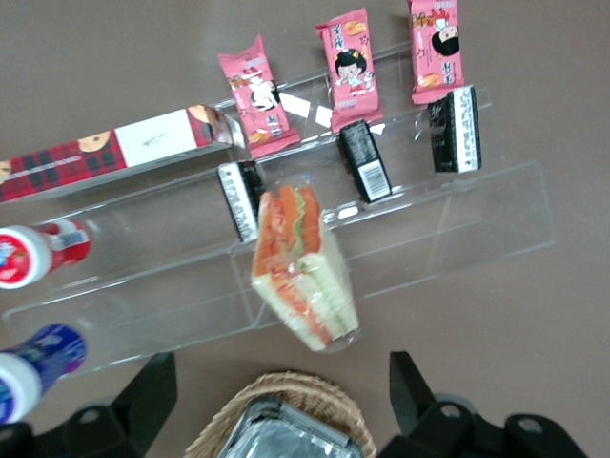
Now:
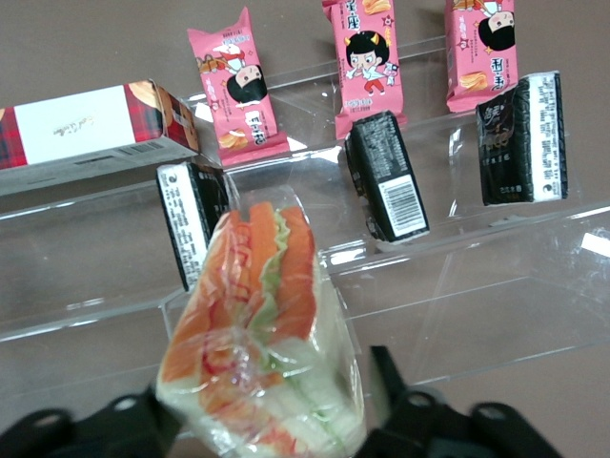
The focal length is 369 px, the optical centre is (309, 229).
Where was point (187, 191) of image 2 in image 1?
[238, 180]
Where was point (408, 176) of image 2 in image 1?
[377, 161]
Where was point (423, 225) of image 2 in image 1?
[388, 192]
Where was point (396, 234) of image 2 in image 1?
[371, 198]
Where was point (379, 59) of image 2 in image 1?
[360, 69]
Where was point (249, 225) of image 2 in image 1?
[280, 200]
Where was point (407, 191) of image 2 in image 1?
[377, 171]
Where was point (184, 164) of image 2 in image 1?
[234, 163]
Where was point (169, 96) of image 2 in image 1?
[213, 111]
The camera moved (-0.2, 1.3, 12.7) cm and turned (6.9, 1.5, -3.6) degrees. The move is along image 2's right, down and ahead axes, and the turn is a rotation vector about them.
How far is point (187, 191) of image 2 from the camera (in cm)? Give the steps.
In image 1: (238, 180)
Lens distortion: small
With the camera's turn undone = (238, 180) rotated by (-6.9, -1.5, 3.6) degrees = (230, 220)
Disparity in x = 230 - 187 = 43 px
Pixels from centre = 230 - 309 = -79 px
Depth = (focal length * move right - pixels from centre * move ahead) / disparity = (369 * (-0.2) - (-79) * 12.7) / 43 = (-73.8 - (-1003.3)) / 43 = 929.5 / 43 = 21.6 cm
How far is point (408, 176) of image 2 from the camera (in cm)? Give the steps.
In image 1: (377, 161)
Lens distortion: small
With the camera's turn undone = (377, 161) rotated by (-6.9, -1.5, 3.6) degrees = (369, 210)
Disparity in x = 369 - 408 = -39 px
Pixels from centre = 369 - 309 = 60 px
Depth = (focal length * move right - pixels from centre * move ahead) / disparity = (369 * (-0.2) - 60 * 12.7) / (-39) = (-73.8 - 762) / (-39) = -835.8 / (-39) = 21.4 cm
